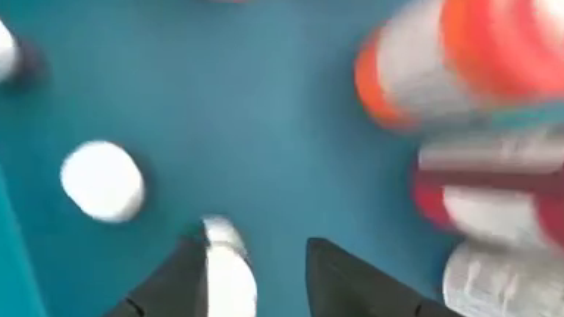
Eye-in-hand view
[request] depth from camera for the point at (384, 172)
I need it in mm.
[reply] The camera is 172 mm from the point at (384, 172).
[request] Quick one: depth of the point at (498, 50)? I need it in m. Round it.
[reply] Roughly 0.10 m.
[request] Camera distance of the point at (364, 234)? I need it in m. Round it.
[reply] I'd estimate 0.17 m.
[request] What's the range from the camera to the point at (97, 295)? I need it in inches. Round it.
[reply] About 6 in from the camera.
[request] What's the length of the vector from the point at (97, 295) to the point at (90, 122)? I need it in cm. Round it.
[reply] My estimate is 6 cm.
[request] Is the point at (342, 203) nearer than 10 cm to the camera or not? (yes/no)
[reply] No
